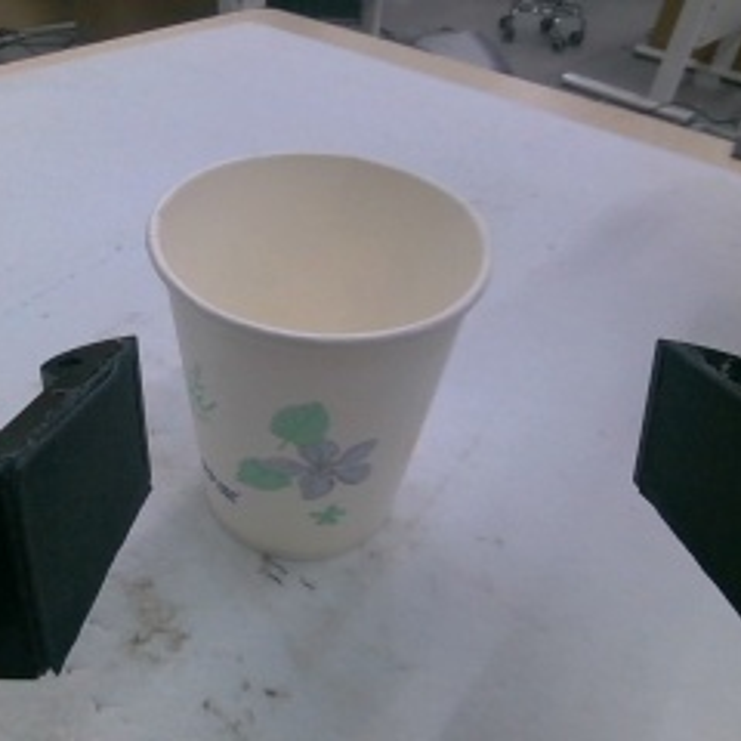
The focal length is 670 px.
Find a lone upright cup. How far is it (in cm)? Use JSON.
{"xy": [319, 347], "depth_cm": 11.4}
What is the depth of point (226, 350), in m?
0.12
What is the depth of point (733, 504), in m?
0.08
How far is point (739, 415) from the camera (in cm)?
8.2
